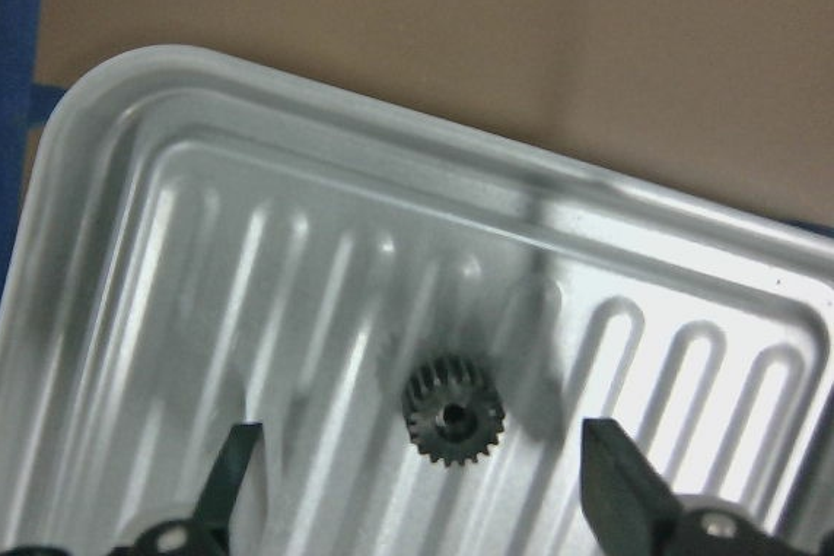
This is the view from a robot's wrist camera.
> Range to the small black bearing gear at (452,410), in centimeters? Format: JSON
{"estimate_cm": 14.8}
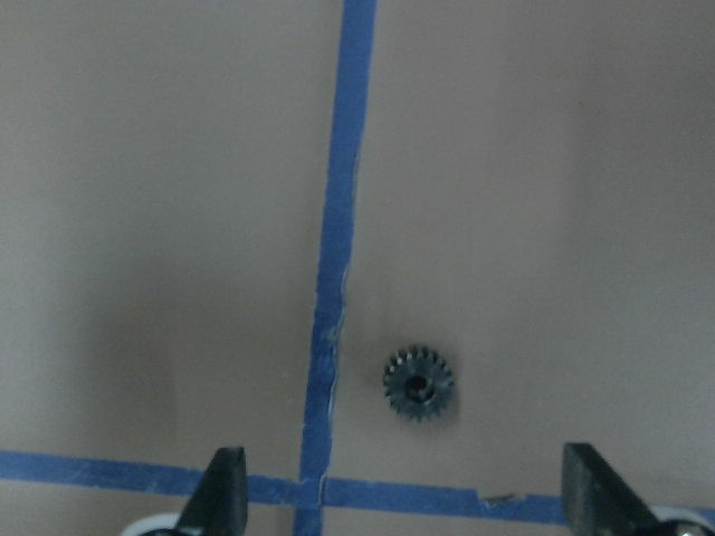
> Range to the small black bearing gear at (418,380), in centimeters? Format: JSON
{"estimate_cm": 16.5}
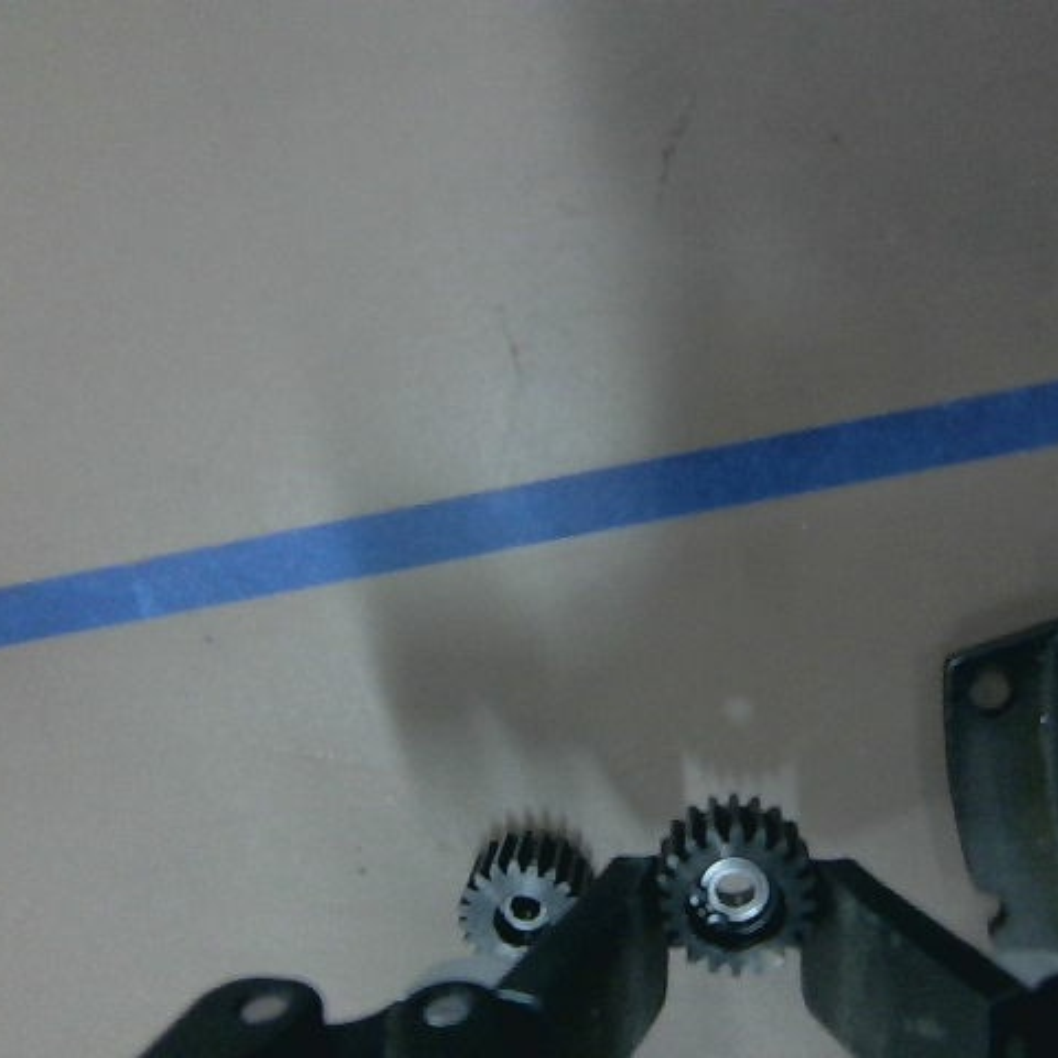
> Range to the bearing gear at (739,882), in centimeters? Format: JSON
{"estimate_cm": 14.2}
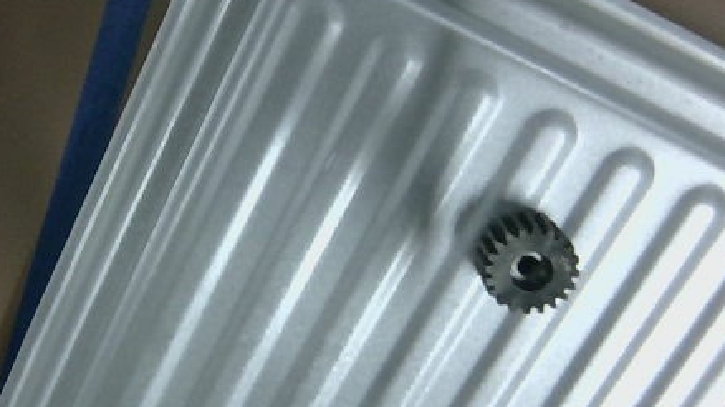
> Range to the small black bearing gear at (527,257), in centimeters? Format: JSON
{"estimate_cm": 17.6}
